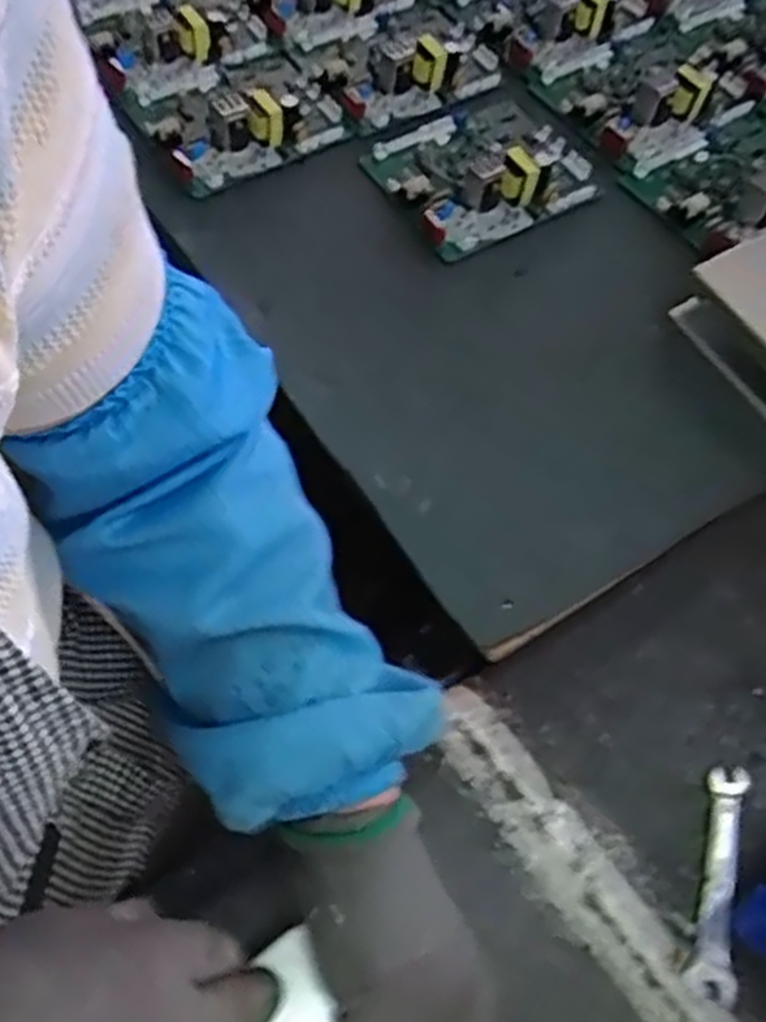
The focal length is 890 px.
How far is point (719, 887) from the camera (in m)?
0.464
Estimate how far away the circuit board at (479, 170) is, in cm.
69.6
